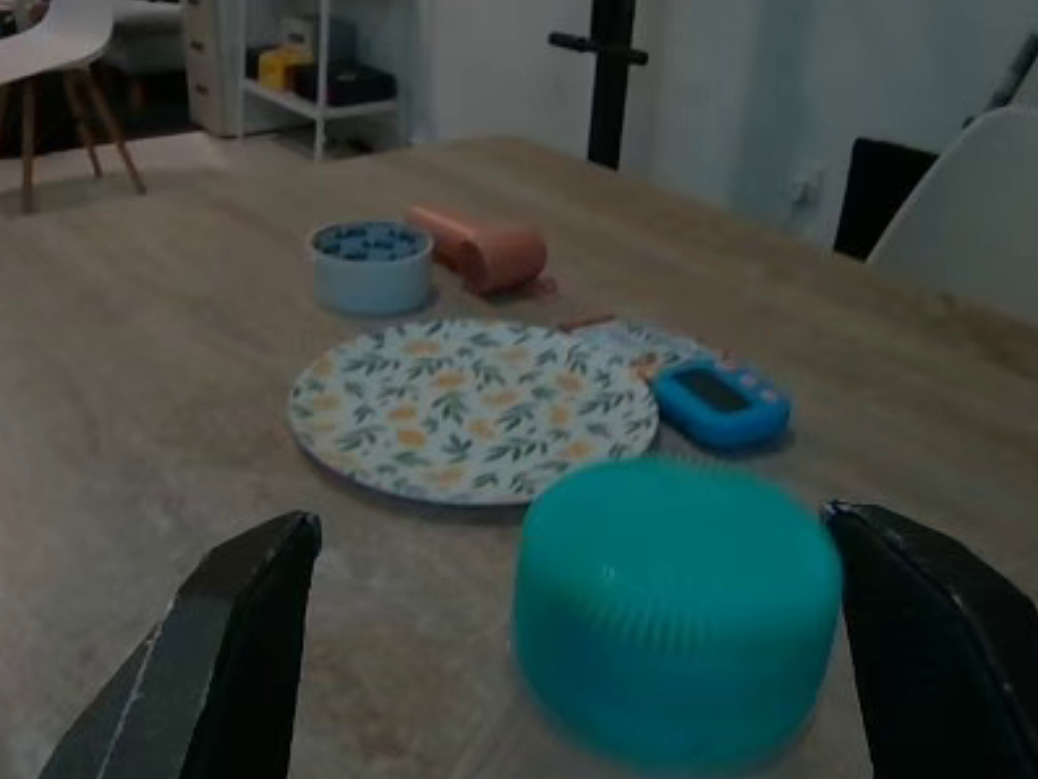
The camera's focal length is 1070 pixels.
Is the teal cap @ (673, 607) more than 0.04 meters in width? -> No.
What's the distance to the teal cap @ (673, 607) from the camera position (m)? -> ~0.090 meters.
